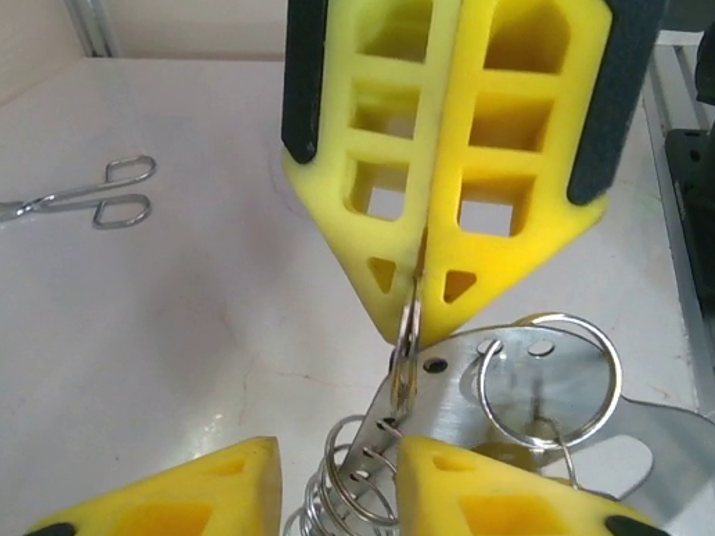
pixel 408,148 compared to pixel 43,279, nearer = pixel 408,148
pixel 83,382 vs pixel 7,14 nearer camera = pixel 83,382
pixel 128,93 distance to camera = 0.628 m
depth of pixel 106,172 = 0.485 m
pixel 18,427 distance from viewpoint = 0.285 m
dist pixel 408,148 to pixel 18,427 = 0.297 m
